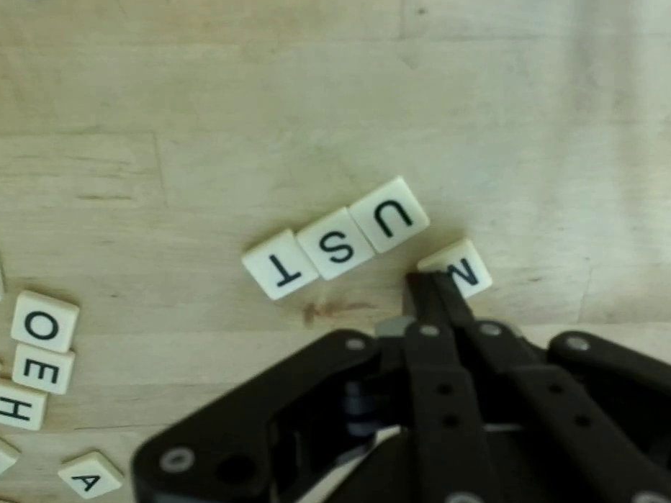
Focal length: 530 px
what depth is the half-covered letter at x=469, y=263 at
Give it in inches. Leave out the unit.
6.7

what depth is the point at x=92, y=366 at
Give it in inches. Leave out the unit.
7.4

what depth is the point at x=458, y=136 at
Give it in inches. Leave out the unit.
6.0

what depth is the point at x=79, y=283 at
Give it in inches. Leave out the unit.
6.8

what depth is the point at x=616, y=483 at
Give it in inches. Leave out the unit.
2.9

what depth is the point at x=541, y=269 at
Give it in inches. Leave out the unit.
6.8

